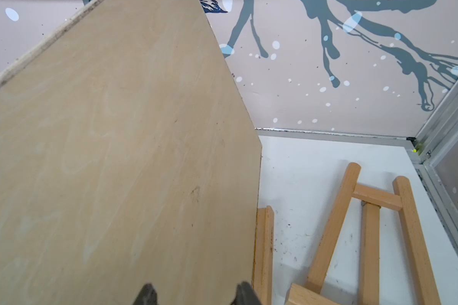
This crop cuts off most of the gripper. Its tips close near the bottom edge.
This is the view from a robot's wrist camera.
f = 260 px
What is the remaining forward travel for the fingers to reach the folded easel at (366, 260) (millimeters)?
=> 188 mm
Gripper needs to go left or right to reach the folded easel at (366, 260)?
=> right
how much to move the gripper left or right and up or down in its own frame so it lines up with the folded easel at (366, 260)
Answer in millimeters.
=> 229 mm right and 194 mm down
